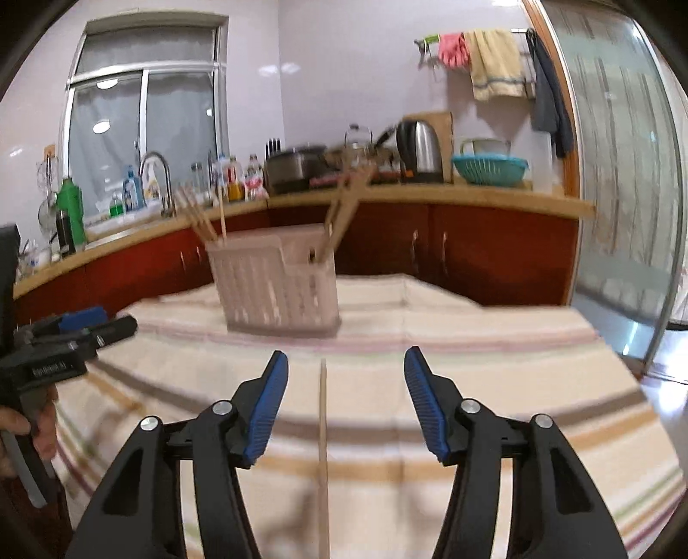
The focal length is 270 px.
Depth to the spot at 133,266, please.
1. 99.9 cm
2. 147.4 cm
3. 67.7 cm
3
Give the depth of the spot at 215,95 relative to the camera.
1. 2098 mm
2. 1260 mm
2
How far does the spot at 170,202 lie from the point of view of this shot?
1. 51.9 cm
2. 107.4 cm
2
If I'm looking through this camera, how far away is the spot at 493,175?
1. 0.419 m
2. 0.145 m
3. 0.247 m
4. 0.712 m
4
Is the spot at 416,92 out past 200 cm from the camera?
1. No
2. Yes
1
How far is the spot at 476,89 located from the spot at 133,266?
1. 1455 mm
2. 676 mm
1
